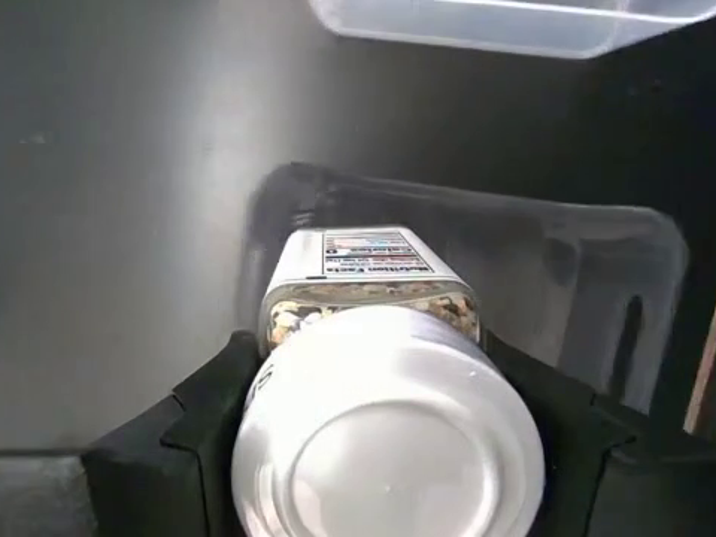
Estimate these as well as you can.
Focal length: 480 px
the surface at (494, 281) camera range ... 31.7 centimetres
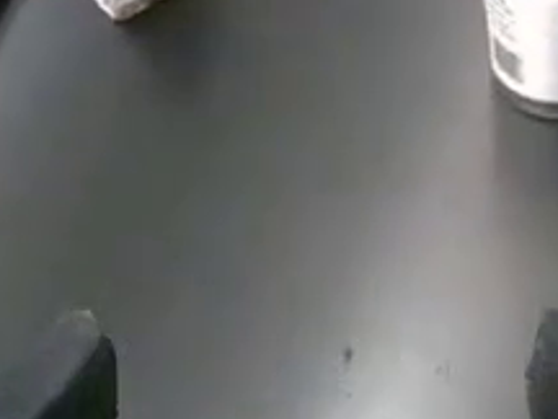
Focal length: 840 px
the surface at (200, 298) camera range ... 39.1 centimetres
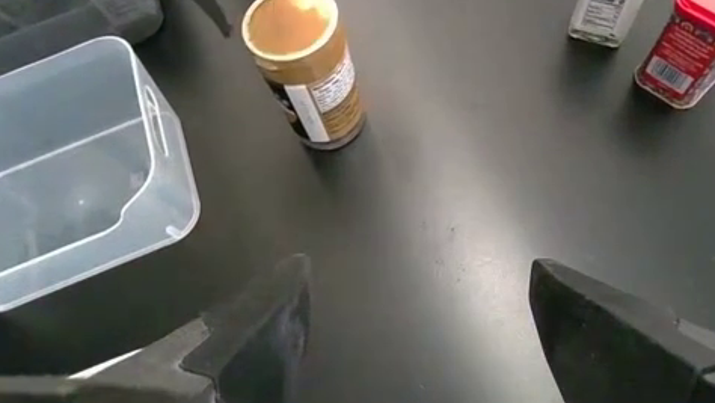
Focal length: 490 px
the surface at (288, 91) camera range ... 31.2 centimetres
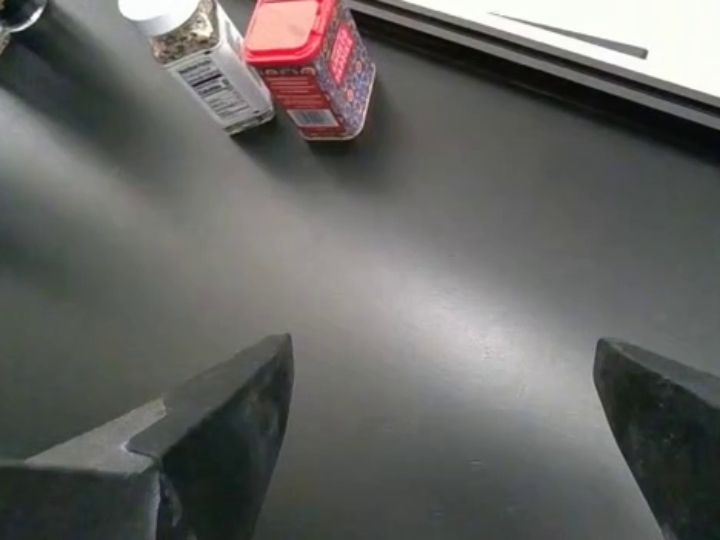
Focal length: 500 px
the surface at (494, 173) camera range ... 30.5 centimetres
